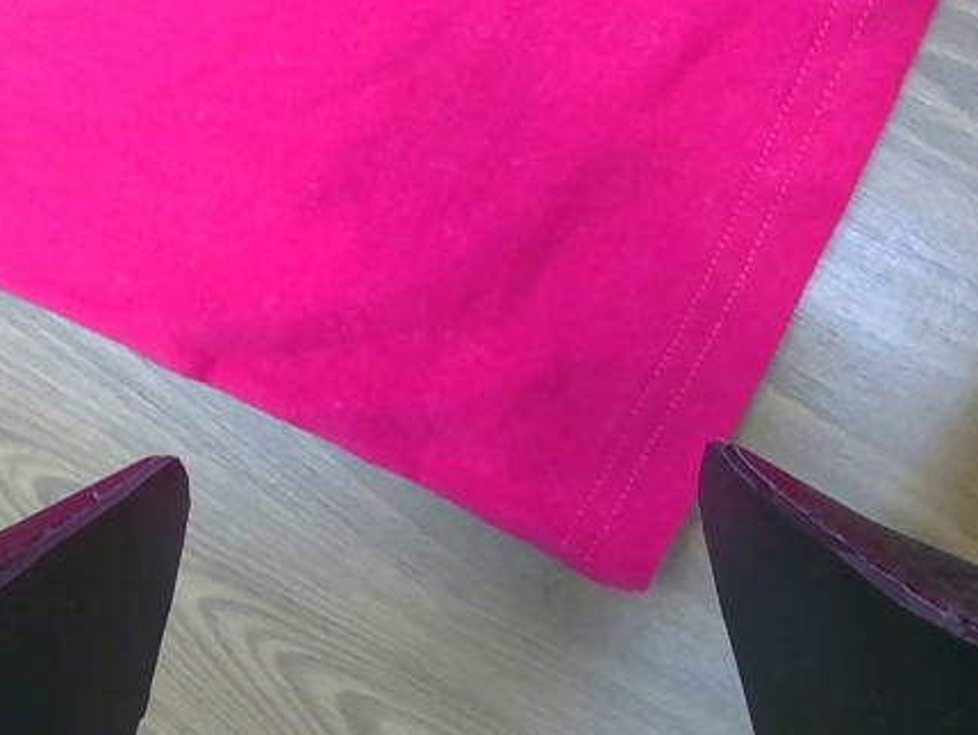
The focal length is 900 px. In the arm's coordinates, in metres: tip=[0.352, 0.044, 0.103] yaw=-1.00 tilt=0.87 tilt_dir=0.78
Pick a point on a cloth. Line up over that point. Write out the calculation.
Cloth: pixel (444, 126)
Spot straight below the gripper: (522, 418)
Offset right in the image: about -0.018 m
Offset up in the image: about 0.071 m
Image right, in the arm's axes = (cos(yaw), sin(yaw)) = (cos(-1.00), sin(-1.00)) = (0.540, -0.841)
Image up, in the arm's axes = (-sin(yaw), cos(yaw)) = (0.841, 0.540)
Move = offset right * image right + offset up * image up = -0.018 * (0.540, -0.841) + 0.071 * (0.841, 0.540) = (0.050, 0.053) m
Target = tip + move = (0.352, 0.044) + (0.050, 0.053) = (0.402, 0.097) m
Distance to move = sqrt(0.050^2 + 0.053^2) = 0.073 m
Lined up before the move (within 0.02 m)? 0.073 >= 0.02, so no
